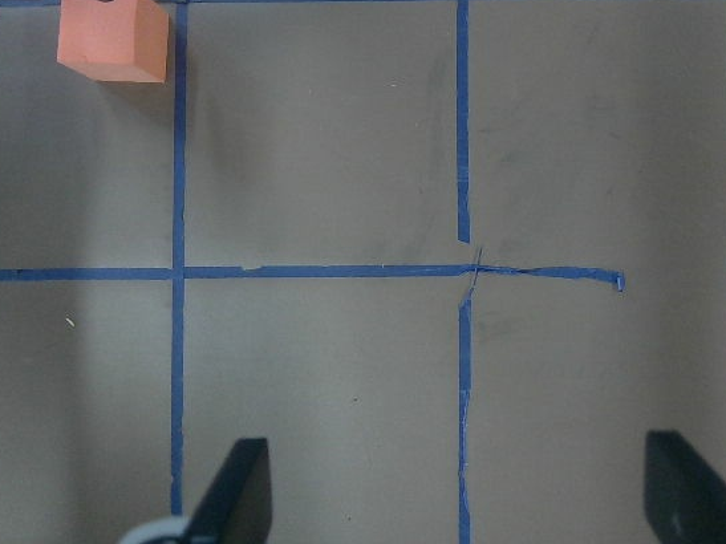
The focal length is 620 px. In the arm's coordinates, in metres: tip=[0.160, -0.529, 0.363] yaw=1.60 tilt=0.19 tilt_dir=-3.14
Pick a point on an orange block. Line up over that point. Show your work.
Orange block: pixel (114, 40)
Where the gripper would land: (425, 334)
Gap right in the image ≈ -0.233 m
Gap up in the image ≈ 0.235 m
Image right, in the arm's axes = (cos(yaw), sin(yaw)) = (cos(1.60), sin(1.60)) = (-0.029, 1.000)
Image up, in the arm's axes = (-sin(yaw), cos(yaw)) = (-1.000, -0.029)
Move = gap right * image right + gap up * image up = -0.233 * (-0.029, 1.000) + 0.235 * (-1.000, -0.029) = (-0.228, -0.240) m
Goal = tip + move = (0.160, -0.529) + (-0.228, -0.240) = (-0.068, -0.769) m
Distance to move = sqrt((-0.228)^2 + (-0.240)^2) = 0.331 m
Lined up before the move (within 0.02 m)? 0.331 >= 0.02, so no
